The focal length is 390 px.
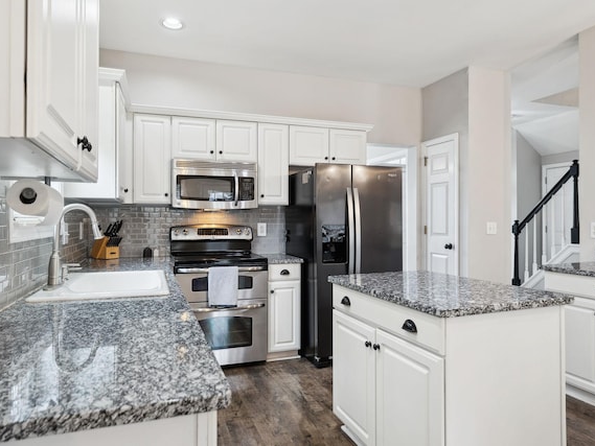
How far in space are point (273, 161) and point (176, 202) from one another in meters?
0.94

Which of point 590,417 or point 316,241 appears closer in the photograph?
point 590,417

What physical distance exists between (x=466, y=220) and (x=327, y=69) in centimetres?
201

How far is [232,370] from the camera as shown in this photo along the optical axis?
10.4 feet

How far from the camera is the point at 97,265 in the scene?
2693 millimetres

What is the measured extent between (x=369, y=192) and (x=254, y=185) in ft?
3.30

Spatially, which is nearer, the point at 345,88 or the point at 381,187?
the point at 381,187

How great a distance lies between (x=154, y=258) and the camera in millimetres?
3388

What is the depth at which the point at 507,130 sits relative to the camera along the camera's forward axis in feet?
12.9

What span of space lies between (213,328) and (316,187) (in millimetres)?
1409

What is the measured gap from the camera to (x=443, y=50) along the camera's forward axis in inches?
136

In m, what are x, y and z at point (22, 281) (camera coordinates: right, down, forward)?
(-1.10, 0.23, 1.55)

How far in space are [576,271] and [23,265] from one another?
10.2 feet

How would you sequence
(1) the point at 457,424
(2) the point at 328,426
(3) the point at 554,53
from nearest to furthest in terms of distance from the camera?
(1) the point at 457,424 → (2) the point at 328,426 → (3) the point at 554,53

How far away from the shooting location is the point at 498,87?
3.93 meters

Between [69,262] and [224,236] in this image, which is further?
[224,236]

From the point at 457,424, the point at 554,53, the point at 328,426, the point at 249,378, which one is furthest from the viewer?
the point at 554,53

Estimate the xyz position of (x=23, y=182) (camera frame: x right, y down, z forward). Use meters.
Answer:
(-0.86, -0.13, 1.21)

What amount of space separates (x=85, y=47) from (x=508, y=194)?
12.8ft

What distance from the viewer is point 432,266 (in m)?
4.25

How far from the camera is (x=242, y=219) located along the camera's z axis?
12.4 feet

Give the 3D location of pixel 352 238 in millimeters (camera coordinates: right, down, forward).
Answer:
(467, 133, 3312)

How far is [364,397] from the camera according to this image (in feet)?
6.31
